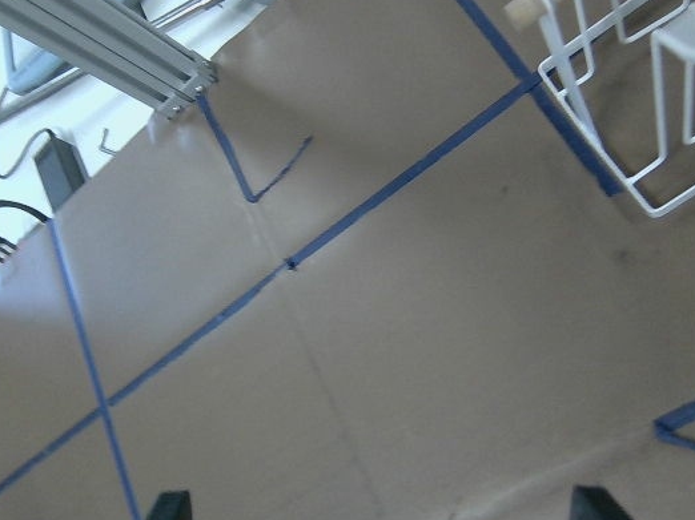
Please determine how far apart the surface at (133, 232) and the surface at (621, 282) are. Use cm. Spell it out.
forty-six centimetres

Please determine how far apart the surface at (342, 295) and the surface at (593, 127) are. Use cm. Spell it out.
twenty-two centimetres

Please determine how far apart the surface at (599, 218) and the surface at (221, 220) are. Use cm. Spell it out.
thirty-two centimetres

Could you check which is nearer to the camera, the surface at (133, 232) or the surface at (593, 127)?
the surface at (593, 127)

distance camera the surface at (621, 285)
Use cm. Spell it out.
thirty-nine centimetres

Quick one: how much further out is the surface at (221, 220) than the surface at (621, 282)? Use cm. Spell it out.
eighteen centimetres

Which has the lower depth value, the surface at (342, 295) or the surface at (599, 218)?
the surface at (599, 218)

